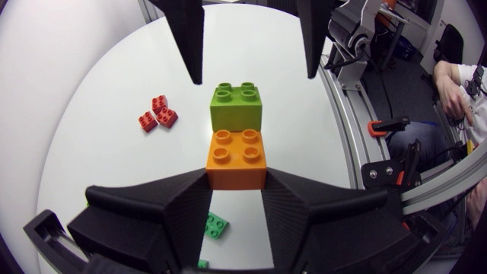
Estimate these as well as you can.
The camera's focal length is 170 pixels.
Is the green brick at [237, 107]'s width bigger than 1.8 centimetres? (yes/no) Yes.
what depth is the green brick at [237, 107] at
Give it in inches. 4.1 inches.
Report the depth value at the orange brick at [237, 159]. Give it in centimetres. 9.2 centimetres.
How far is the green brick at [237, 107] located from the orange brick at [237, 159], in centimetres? 3.1 centimetres.
